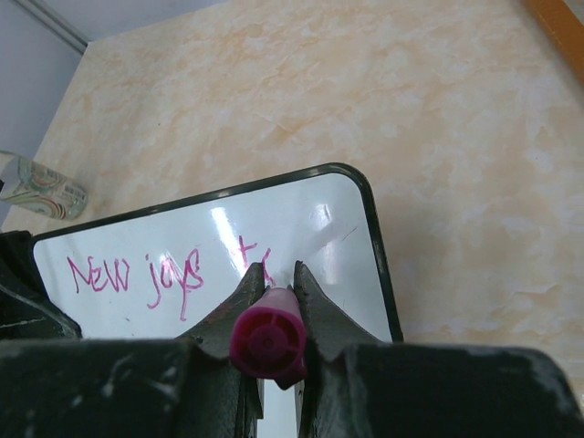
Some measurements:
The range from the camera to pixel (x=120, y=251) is 10 in.
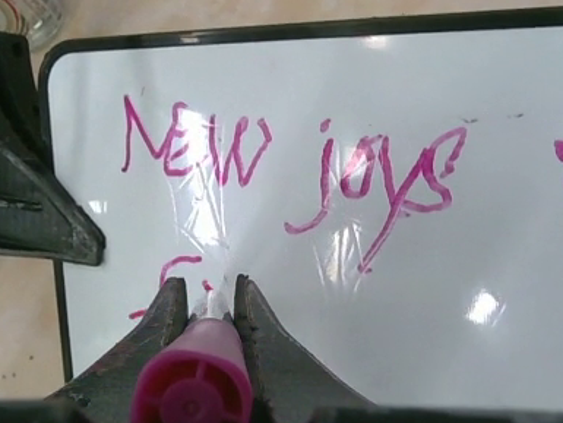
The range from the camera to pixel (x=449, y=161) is 7 in.
